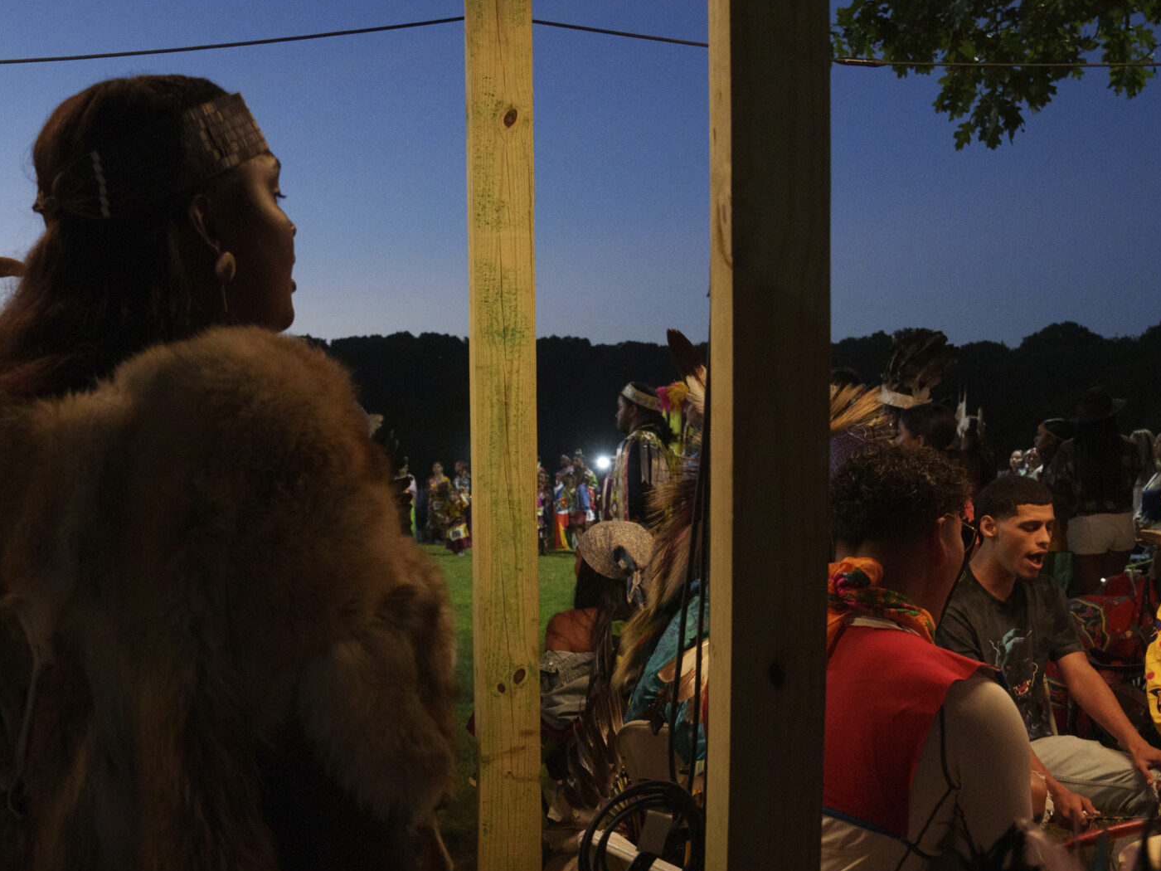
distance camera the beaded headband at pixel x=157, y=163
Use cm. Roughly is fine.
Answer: 144 centimetres
